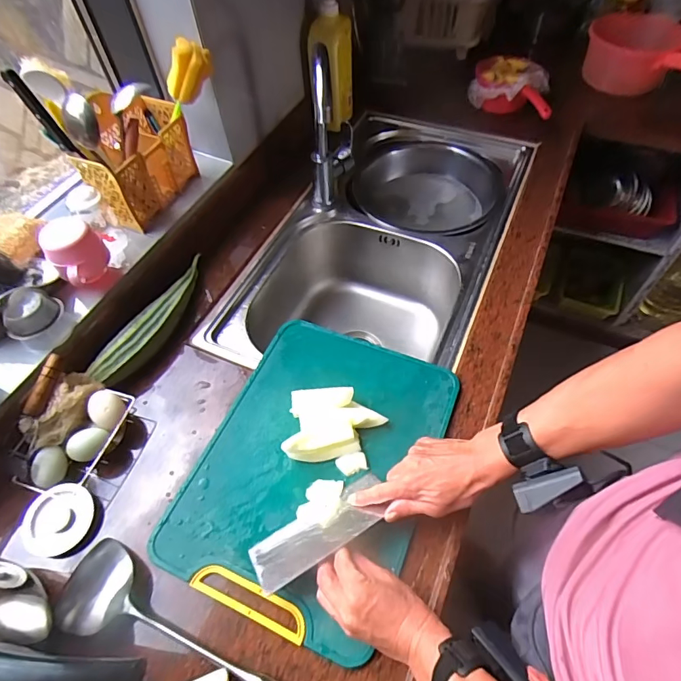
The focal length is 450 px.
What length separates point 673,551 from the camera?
0.940 ft

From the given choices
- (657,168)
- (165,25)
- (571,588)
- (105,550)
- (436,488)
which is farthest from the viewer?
(657,168)

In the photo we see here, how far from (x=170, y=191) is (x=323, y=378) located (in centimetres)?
44.2

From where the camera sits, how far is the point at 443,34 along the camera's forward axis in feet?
3.882

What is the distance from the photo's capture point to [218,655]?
1.616 feet

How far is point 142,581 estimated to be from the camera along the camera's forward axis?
53.6cm

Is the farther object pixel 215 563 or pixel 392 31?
pixel 392 31

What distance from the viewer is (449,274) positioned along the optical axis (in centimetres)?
89.1

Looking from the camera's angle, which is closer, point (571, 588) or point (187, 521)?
point (571, 588)

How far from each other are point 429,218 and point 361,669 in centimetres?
86.4

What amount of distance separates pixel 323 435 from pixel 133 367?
321mm

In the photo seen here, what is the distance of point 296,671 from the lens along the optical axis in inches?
19.01

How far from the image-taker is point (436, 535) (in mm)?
559

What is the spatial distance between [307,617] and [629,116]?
1272mm

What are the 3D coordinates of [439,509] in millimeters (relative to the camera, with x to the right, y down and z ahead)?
(110, 187, 496)

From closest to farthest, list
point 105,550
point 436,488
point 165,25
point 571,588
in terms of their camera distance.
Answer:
1. point 571,588
2. point 436,488
3. point 105,550
4. point 165,25

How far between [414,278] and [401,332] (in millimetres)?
133

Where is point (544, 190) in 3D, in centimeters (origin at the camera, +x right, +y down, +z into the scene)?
(41.2, -30.4, 90.6)

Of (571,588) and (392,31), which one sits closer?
(571,588)

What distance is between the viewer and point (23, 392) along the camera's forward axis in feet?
1.971

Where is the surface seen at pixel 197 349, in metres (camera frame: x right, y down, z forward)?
(-0.232, 0.014, 0.727)

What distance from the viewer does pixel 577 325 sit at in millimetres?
1638

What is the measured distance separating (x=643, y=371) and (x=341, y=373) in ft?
1.300
